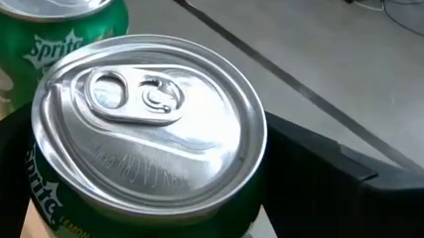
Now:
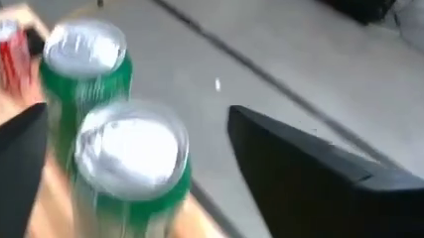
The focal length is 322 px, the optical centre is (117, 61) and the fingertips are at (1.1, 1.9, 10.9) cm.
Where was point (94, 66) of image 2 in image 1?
[68, 4]
